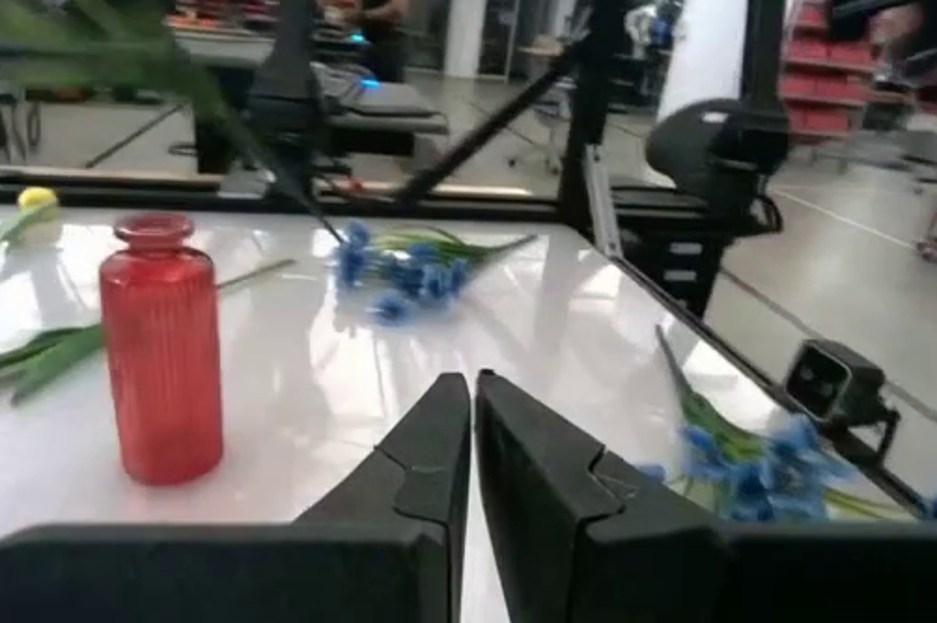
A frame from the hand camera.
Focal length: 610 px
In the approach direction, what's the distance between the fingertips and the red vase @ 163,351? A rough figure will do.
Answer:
15 cm
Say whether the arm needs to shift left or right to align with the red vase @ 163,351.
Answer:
left
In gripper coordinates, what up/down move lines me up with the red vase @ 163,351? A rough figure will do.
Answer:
down 6 cm
